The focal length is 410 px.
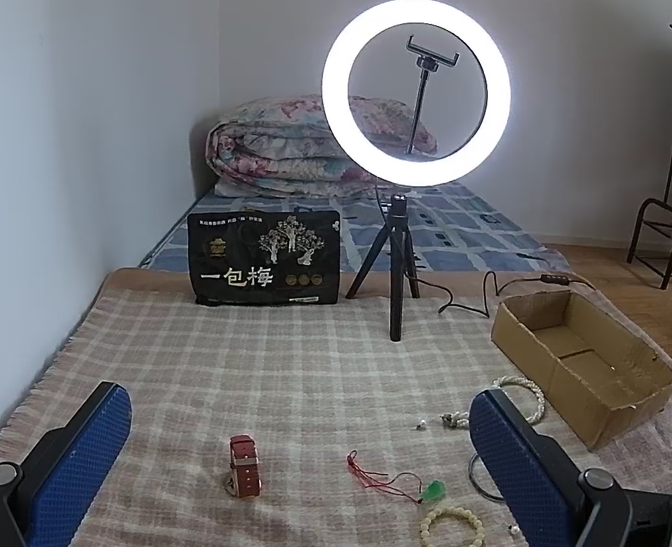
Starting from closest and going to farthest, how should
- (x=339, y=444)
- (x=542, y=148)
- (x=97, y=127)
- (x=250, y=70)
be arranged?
1. (x=339, y=444)
2. (x=97, y=127)
3. (x=250, y=70)
4. (x=542, y=148)

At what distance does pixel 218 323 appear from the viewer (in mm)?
580

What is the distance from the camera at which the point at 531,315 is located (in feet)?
1.92

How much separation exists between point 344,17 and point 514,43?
0.79m

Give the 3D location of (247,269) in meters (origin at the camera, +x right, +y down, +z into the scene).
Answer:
(-0.135, -0.007, 0.617)

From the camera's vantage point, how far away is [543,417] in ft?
1.39

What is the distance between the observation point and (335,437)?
0.40 metres

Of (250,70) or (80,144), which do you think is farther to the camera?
(250,70)

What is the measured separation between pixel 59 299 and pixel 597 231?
7.869ft

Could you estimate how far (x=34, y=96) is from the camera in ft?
1.27

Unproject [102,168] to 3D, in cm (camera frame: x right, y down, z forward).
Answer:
(-40.5, -18.5, 61.6)

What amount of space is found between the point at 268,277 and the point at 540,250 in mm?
736

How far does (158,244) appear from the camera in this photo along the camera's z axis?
0.93 m

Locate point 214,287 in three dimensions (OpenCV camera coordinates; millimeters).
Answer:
(-188, 22, 616)

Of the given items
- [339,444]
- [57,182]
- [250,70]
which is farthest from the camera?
[250,70]

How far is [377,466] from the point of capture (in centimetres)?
36.6

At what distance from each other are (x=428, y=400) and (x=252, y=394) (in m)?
0.20

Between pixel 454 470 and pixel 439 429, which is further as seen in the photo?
pixel 439 429

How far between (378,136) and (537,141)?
1.03 meters

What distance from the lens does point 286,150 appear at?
123.4cm

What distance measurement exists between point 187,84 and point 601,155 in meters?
1.99

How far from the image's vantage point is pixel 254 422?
40.9 centimetres

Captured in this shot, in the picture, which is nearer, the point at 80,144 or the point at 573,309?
the point at 80,144
